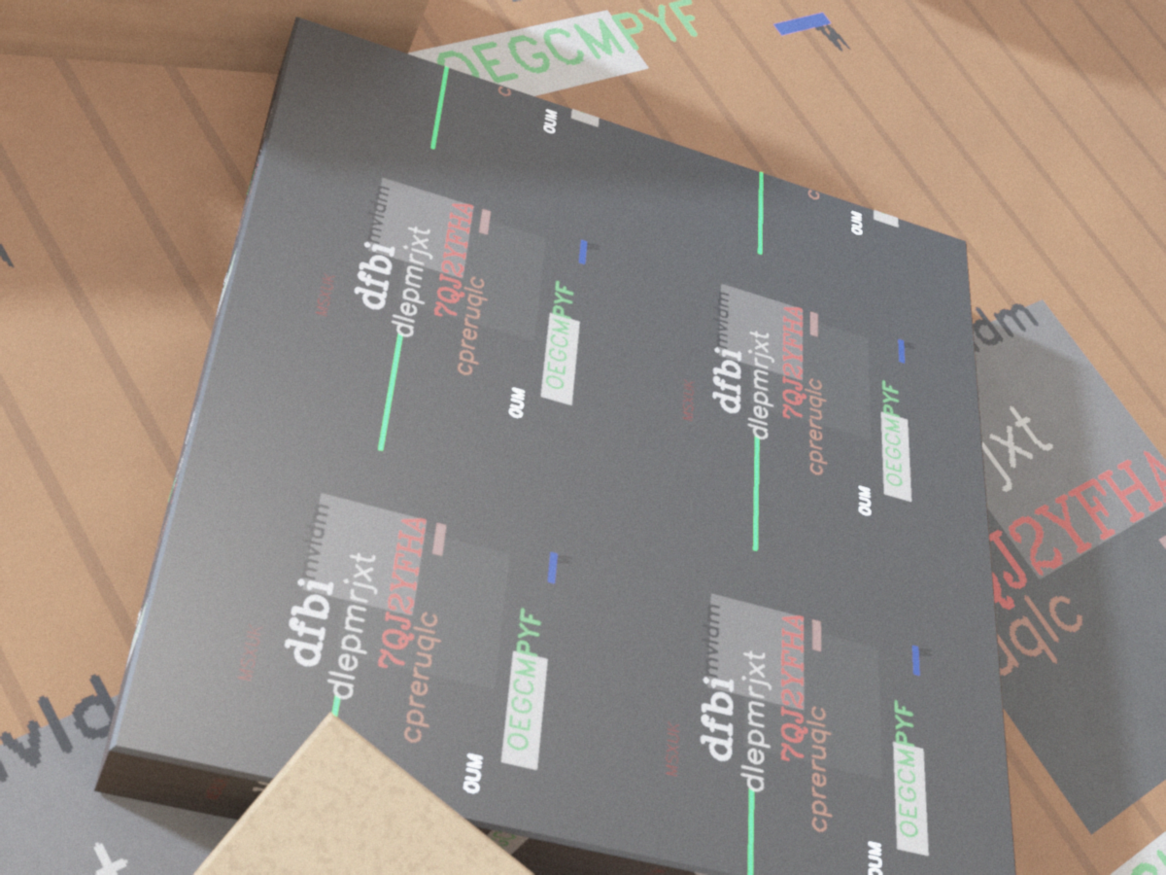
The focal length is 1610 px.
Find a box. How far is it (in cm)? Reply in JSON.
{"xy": [578, 497], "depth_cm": 31.9}
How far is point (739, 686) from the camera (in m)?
0.310
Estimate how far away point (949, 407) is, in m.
0.370
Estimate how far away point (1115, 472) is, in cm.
41.1
